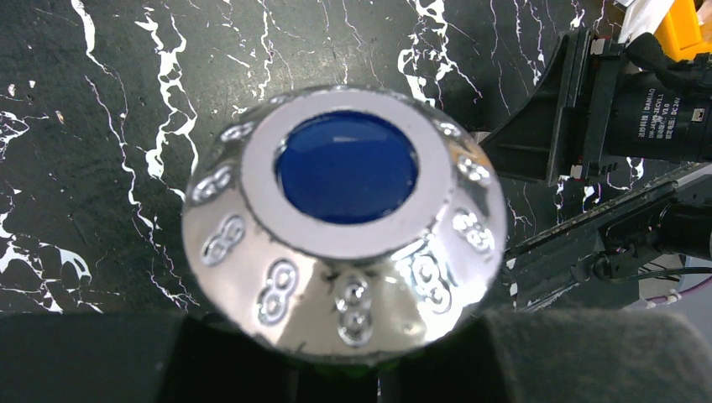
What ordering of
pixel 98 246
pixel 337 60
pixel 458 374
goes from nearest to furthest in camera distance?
pixel 458 374, pixel 98 246, pixel 337 60

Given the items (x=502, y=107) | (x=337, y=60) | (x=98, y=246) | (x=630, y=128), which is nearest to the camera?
(x=630, y=128)

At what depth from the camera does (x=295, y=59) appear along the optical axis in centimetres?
28.1

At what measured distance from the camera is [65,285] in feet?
0.83

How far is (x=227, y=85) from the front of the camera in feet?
0.88

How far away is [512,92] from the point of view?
1.142ft

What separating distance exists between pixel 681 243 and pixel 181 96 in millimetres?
532

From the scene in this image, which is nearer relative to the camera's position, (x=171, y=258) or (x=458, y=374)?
(x=458, y=374)

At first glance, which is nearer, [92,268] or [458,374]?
[458,374]

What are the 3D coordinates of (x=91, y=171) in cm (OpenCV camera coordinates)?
(-17.8, -2.3, 24.8)

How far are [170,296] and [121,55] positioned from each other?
0.575 ft

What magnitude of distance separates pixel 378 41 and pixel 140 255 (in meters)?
0.25

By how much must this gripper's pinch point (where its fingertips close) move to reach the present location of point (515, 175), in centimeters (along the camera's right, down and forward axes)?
(12.9, -4.1, 12.6)

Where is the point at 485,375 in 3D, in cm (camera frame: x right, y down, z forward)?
(1.3, 1.6, 3.4)

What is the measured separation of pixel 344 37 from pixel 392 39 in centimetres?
4.2

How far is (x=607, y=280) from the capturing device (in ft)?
1.38

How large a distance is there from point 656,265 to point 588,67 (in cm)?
35.8

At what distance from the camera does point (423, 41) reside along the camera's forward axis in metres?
0.31

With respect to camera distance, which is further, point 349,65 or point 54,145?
point 349,65

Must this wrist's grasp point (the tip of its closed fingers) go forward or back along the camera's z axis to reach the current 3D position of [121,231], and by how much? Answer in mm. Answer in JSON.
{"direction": "forward", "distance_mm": 109}

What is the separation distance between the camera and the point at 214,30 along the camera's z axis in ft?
0.85

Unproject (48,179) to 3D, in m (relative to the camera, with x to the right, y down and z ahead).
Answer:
(-0.202, -0.017, 0.240)

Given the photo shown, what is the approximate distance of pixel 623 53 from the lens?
218 mm

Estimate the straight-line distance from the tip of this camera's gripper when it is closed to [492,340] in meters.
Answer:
0.12

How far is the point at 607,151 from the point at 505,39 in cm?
15.4

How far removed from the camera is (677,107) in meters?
0.21

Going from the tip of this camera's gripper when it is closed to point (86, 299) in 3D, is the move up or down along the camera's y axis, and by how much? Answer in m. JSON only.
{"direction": "down", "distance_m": 0.050}
